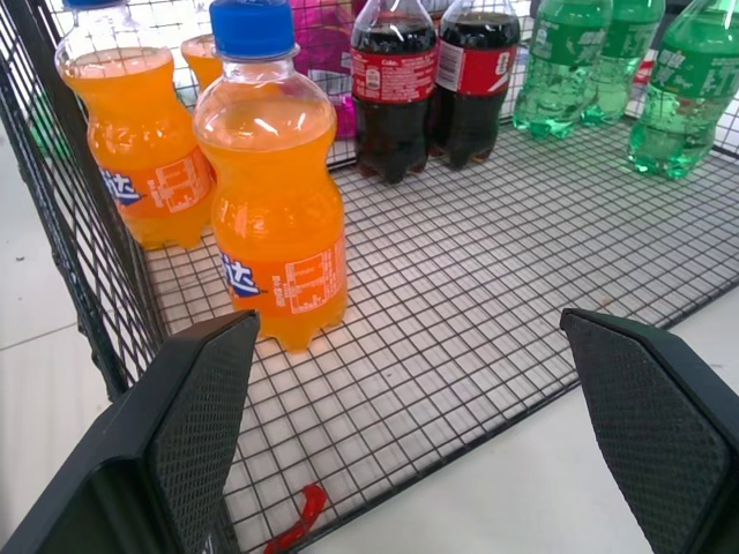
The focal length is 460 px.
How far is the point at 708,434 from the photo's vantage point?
6.1 centimetres

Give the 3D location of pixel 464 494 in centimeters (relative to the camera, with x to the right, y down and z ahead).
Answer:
(4.1, 9.2, 19.3)

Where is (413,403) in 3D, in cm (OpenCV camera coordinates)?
(2.3, 6.2, 22.7)

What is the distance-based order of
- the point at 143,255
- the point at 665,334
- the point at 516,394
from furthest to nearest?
the point at 143,255 > the point at 516,394 > the point at 665,334

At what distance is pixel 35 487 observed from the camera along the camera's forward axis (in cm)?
19.9

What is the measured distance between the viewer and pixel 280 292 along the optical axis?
21.6 centimetres

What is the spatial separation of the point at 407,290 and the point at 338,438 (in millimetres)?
107

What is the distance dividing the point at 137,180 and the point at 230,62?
13.9 centimetres

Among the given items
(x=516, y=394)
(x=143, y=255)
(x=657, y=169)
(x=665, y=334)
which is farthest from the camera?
(x=657, y=169)

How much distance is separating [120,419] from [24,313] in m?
0.272

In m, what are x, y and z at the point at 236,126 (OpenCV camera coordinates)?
(-0.050, -0.058, 0.173)

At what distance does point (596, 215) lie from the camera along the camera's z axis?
0.349 metres

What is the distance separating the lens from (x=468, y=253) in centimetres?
31.4

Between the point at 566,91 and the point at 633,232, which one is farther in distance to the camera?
the point at 566,91

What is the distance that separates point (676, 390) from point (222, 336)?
7.5cm

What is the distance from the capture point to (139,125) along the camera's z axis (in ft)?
0.842

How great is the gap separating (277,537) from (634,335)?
162 mm

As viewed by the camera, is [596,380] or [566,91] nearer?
[596,380]

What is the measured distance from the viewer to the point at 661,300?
0.278 metres

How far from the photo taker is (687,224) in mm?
339

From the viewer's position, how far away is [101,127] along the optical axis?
0.255m

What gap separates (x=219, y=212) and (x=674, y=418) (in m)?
0.181

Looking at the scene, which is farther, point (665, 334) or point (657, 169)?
point (657, 169)
